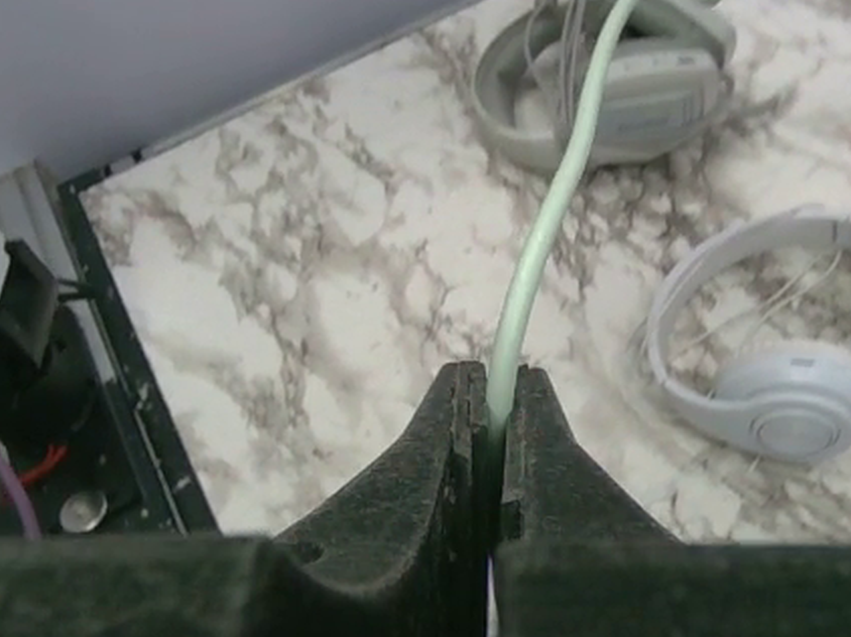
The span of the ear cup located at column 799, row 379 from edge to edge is seventy-two millimetres.
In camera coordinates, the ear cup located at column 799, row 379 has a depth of four hundred eighty-three millimetres.
